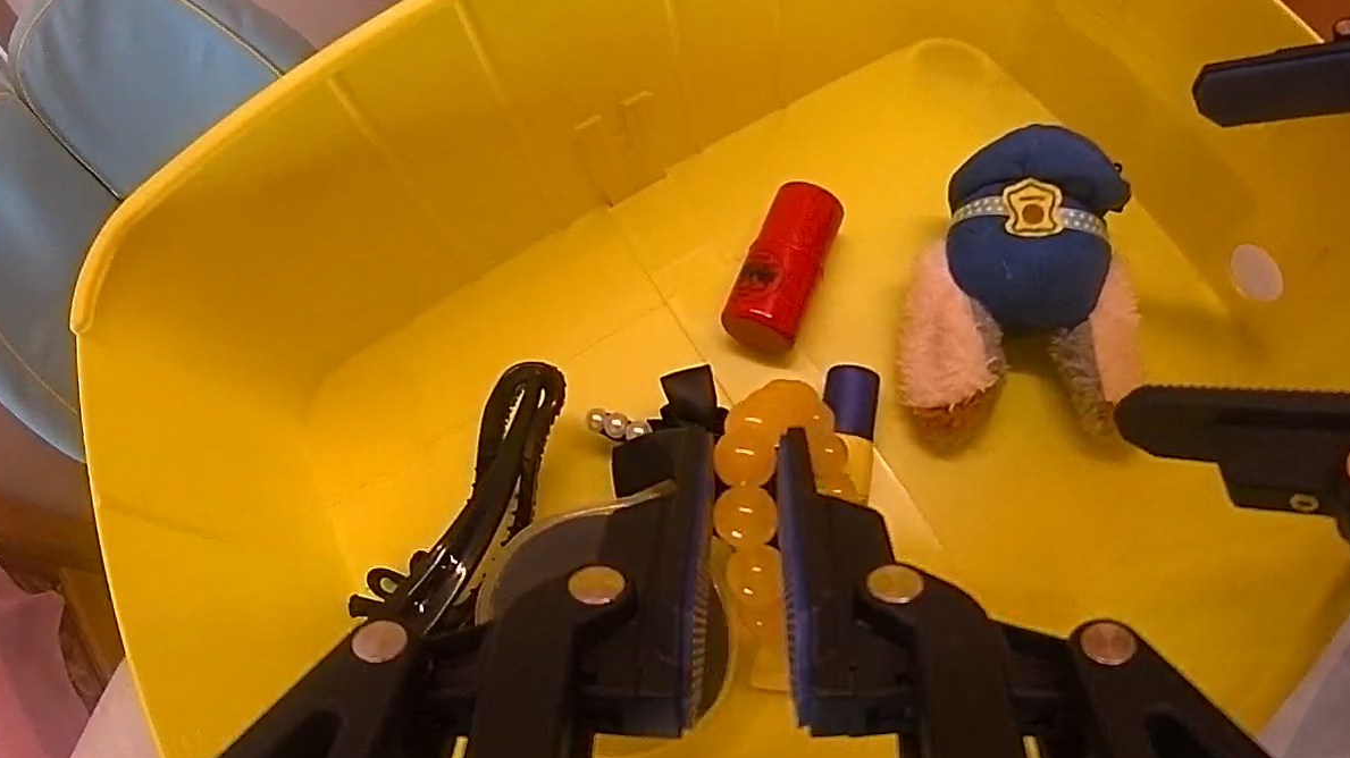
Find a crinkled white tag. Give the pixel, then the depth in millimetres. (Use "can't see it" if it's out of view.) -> can't see it
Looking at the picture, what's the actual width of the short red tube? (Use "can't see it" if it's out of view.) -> 25 millimetres
